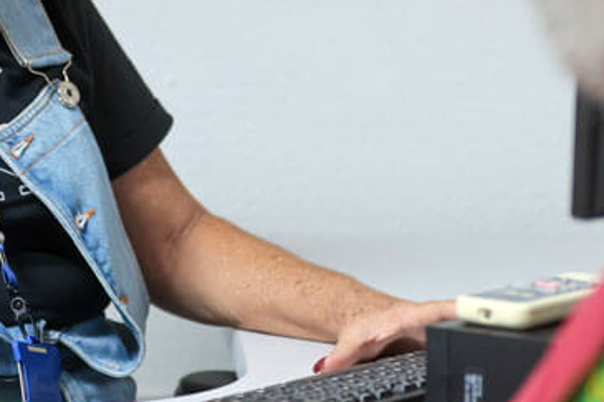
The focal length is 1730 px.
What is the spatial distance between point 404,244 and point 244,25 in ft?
1.19

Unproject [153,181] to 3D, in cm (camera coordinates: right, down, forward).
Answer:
(-16, -2, 189)

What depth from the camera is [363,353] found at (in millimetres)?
1542

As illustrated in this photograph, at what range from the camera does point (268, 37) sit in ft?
7.62

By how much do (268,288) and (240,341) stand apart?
2.9 inches

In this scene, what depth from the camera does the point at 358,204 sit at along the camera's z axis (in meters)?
2.40

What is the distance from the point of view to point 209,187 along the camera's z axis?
2347 millimetres

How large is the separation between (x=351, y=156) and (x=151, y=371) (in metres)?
0.40

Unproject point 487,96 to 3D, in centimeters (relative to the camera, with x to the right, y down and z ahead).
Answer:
(26, -15, 241)

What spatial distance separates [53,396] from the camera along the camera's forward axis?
1629 millimetres

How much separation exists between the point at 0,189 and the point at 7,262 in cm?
7

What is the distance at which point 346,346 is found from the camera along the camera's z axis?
155 cm

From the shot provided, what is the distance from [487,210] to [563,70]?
5.61 feet

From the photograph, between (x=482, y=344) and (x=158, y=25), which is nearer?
(x=482, y=344)

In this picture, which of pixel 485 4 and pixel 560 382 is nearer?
pixel 560 382

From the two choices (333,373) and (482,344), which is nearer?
(482,344)

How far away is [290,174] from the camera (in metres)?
2.37

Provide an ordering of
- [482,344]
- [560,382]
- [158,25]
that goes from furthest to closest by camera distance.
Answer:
[158,25]
[482,344]
[560,382]

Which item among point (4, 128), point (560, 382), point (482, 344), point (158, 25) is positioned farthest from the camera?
point (158, 25)

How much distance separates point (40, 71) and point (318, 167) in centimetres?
71

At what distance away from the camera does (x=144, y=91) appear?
189 centimetres

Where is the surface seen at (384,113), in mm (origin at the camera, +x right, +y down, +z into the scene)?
(114, -121, 2384)

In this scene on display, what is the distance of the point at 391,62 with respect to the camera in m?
2.37
